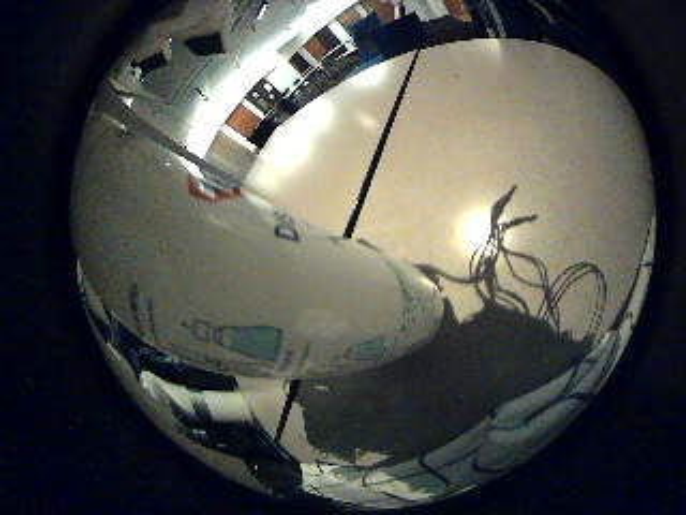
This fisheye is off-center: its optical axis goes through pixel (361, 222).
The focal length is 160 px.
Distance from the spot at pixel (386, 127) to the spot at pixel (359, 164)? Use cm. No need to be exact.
7cm
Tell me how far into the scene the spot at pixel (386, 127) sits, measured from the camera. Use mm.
205mm
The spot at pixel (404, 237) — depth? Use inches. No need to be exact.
5in
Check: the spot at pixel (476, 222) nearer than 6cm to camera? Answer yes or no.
no
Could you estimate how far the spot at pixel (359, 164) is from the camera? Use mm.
199mm
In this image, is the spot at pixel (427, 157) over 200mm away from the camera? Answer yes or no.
no
